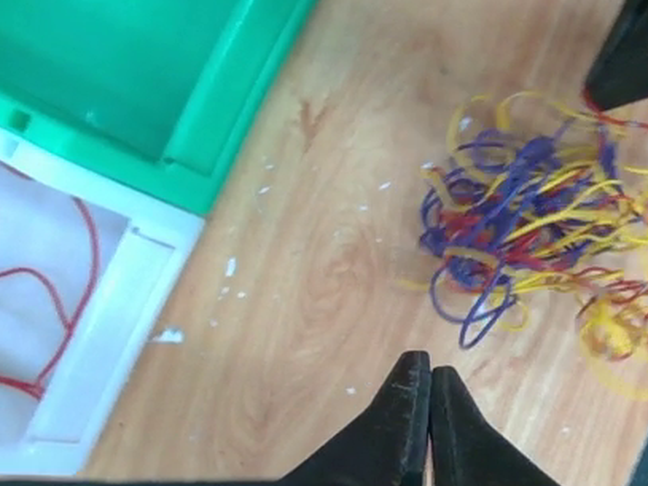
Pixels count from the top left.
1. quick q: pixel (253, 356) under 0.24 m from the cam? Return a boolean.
False
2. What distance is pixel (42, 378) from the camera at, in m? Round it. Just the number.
0.32
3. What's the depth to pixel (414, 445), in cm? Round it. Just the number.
9
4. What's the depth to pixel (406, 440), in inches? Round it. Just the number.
4
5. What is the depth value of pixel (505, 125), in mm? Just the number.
312
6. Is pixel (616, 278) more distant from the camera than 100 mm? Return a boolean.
True
